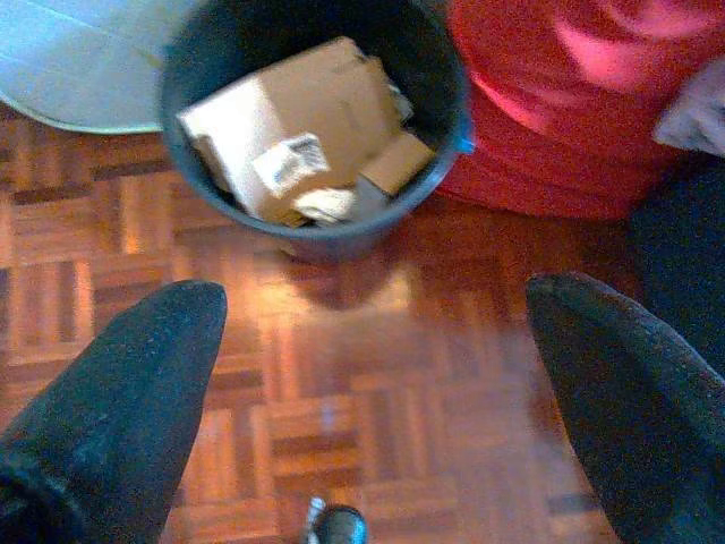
> Across, is the white barcode label at (298, 158) bigger than 3 centimeters?
yes
> From end to end, how long is the white barcode label at (298, 158) (centimeters)? Digits only.
9.1
> is the large cardboard box at (329, 93) thinner than 40 centimeters across
yes
